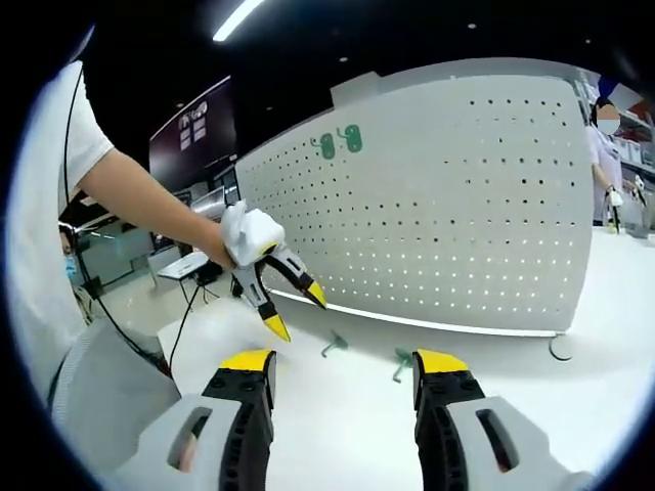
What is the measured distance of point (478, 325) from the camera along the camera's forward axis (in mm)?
276

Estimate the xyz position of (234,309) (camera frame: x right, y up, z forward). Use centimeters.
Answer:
(-28.1, -15.5, 51.7)

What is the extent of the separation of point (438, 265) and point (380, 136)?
203mm

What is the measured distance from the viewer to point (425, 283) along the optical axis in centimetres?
31.2

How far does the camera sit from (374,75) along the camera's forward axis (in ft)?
7.128

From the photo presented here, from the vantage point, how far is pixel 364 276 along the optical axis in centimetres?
37.5

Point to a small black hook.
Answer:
(558, 350)

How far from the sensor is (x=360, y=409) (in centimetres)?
20.7

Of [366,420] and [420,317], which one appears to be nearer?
[366,420]

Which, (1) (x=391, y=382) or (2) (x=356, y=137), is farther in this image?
(2) (x=356, y=137)

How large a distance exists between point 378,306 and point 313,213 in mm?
207

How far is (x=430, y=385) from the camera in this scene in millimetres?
72

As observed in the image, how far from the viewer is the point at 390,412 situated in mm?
194

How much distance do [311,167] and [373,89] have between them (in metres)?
2.769

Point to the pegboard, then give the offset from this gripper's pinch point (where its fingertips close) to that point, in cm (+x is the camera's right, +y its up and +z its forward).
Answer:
(461,205), offset (14.5, 11.5, 11.6)

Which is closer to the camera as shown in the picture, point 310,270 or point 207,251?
point 207,251

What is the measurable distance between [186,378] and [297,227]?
0.375 meters

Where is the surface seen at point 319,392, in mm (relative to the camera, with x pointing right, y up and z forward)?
(-27, -187, 244)

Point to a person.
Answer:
[606,153]

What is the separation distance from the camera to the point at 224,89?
0.528 metres
